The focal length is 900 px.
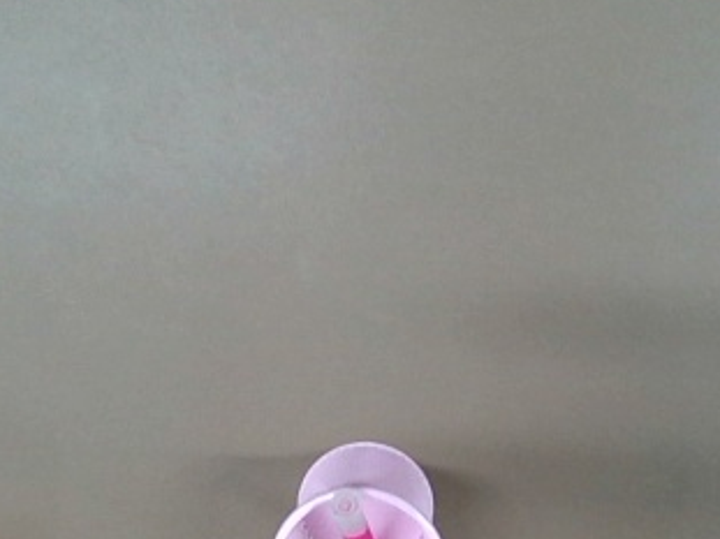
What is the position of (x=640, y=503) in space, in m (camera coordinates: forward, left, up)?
(0.529, -0.171, -0.142)

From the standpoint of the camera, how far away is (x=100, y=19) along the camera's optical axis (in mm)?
526

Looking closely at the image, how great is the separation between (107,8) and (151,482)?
0.275 meters

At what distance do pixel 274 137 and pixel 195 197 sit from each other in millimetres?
57

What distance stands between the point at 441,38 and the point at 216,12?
0.413 ft

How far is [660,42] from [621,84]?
3.1 centimetres

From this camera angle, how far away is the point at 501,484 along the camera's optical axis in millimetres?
532

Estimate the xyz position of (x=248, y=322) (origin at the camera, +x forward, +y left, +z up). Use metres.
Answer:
(0.534, 0.065, -0.032)

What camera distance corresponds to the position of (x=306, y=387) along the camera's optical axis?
534mm

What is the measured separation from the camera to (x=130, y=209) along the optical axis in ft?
1.748

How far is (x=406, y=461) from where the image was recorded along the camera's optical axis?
0.525 metres

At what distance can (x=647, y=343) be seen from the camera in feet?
1.716

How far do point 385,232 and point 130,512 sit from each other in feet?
0.761

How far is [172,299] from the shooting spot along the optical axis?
1.755 ft

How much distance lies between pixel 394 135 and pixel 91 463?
26.8 centimetres

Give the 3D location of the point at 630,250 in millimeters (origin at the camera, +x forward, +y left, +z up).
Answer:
(520, -157, 10)

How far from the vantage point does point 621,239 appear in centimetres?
52.0

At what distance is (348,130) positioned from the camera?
0.524 metres
